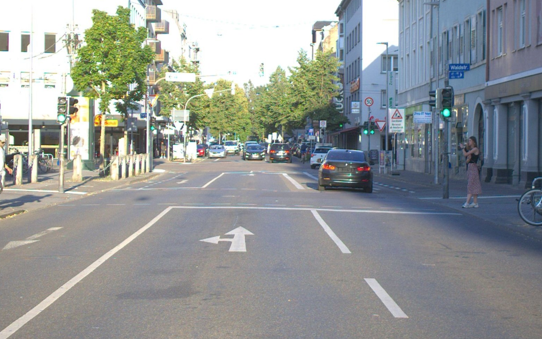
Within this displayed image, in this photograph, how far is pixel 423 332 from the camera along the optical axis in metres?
9.63

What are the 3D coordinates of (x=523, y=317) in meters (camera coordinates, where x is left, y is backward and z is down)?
(-2.21, -10.51, 1.28)

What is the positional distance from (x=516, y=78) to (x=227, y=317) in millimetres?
35391

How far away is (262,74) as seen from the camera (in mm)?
72562

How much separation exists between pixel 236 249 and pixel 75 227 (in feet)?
18.8

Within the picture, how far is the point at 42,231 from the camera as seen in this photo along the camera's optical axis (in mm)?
20310

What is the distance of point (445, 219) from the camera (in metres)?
22.9

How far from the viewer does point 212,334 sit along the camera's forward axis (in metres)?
9.23

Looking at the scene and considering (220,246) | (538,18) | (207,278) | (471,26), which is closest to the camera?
(207,278)

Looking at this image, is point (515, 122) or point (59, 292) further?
point (515, 122)

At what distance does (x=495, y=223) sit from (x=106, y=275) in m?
10.5

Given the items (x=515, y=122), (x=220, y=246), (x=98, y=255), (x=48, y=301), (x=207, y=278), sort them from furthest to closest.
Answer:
(x=515, y=122) → (x=220, y=246) → (x=98, y=255) → (x=207, y=278) → (x=48, y=301)

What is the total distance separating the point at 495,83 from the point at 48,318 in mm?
39907

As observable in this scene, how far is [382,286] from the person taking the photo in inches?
488

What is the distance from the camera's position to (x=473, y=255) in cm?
1602

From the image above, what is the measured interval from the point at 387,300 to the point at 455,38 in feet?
160

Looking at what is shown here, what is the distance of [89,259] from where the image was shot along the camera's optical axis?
49.6ft

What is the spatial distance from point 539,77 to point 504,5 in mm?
7338

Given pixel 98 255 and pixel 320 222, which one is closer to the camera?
pixel 98 255

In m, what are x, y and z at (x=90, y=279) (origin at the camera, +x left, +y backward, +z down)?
(1.94, -12.84, 1.18)

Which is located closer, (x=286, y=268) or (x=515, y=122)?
(x=286, y=268)

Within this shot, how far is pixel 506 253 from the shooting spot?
1669cm

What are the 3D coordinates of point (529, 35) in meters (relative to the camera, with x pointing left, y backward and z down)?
(-9.15, -42.42, -4.70)
